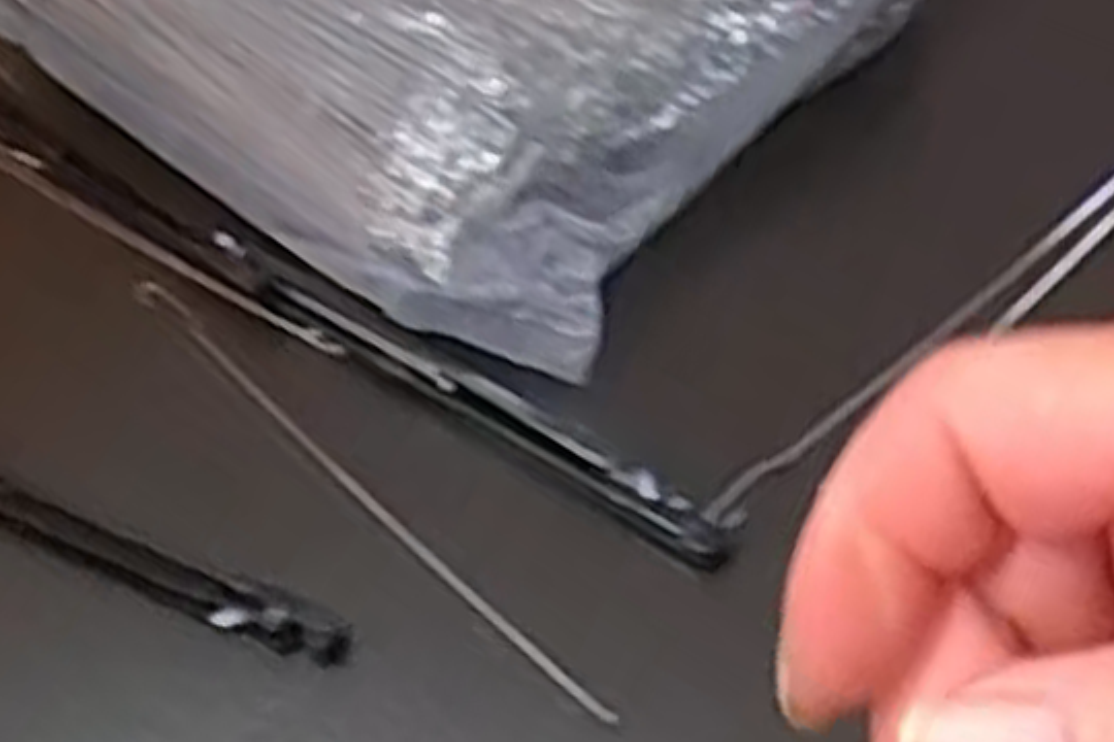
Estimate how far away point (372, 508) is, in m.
0.347
